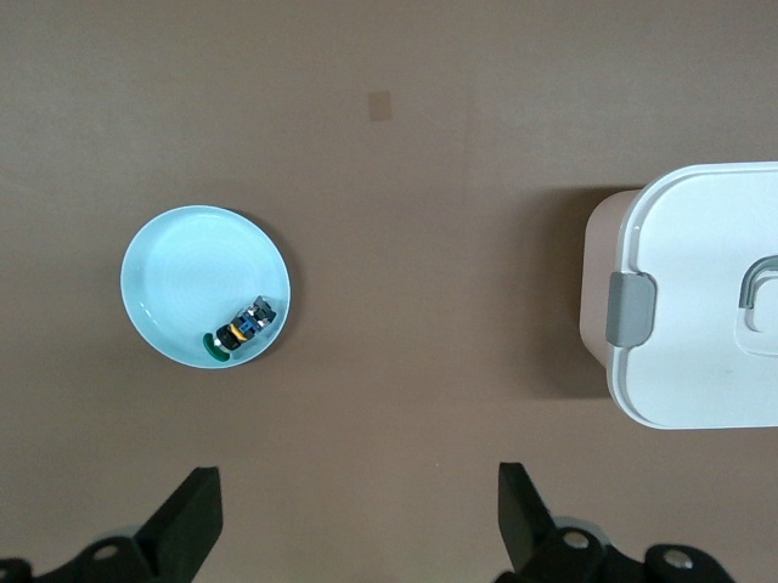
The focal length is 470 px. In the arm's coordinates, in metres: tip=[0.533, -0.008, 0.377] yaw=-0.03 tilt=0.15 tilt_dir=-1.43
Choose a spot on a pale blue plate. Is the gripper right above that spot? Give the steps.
Pale blue plate: at (198, 264)
Where the gripper would land: (374, 271)
Gap right in the picture ≈ -0.197 m
Gap up in the picture ≈ 0.013 m
Picture right, in the arm's axes = (cos(yaw), sin(yaw)) = (cos(-0.03), sin(-0.03)) = (1.000, -0.030)
Picture up, in the arm's axes = (-sin(yaw), cos(yaw)) = (0.030, 1.000)
Move = gap right × picture right + gap up × picture up = -0.197 × (1.000, -0.030) + 0.013 × (0.030, 1.000) = (-0.197, 0.019) m
Goal = tip + move = (0.533, -0.008) + (-0.197, 0.019) = (0.336, 0.011) m
Distance to move = √((-0.197)² + 0.019²) = 0.198 m
Lined up (within 0.02 m)? 0.198 ≥ 0.02, so no
